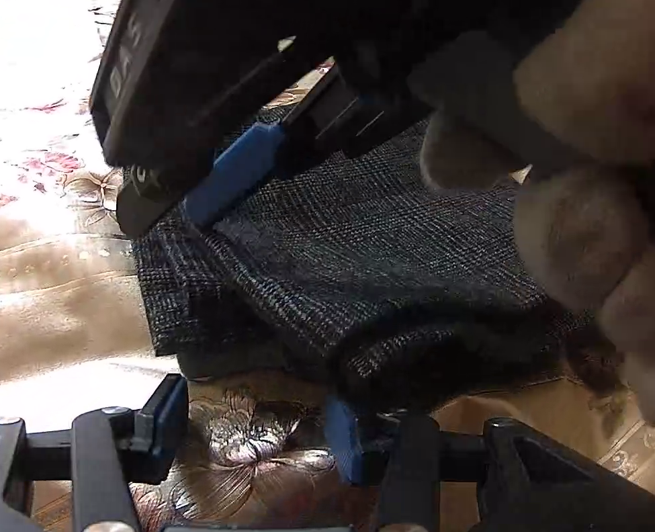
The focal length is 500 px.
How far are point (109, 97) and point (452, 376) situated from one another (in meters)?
0.14

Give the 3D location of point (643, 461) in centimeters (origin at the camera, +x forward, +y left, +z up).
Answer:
(18.0, -14.6, -8.5)

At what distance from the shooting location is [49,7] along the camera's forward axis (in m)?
0.71

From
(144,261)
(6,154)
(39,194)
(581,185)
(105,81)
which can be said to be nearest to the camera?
(581,185)

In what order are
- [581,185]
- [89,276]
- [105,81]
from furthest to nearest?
[89,276]
[105,81]
[581,185]

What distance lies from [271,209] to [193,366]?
0.08 metres

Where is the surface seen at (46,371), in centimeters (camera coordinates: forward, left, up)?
(19.9, 12.7, -4.9)

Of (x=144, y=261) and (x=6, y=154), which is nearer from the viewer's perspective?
(x=144, y=261)

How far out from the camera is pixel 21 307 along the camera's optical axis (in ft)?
0.72

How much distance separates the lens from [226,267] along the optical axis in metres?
0.19

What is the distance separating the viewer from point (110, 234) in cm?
26.1

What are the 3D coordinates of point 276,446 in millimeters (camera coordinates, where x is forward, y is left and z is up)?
(161, 16, -61)

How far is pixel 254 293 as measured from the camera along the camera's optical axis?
0.18m

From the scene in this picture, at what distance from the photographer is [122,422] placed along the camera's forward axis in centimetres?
9.7

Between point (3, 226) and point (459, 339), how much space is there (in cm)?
25.9

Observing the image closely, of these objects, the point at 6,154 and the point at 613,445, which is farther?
the point at 6,154

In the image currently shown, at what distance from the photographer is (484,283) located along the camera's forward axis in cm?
18.9

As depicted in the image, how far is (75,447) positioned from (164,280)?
117 millimetres

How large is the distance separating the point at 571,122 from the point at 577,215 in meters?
0.01

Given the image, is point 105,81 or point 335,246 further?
point 335,246

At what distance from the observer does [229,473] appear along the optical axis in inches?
5.90

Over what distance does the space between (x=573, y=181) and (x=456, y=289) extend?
0.387 feet

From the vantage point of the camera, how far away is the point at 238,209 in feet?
0.74
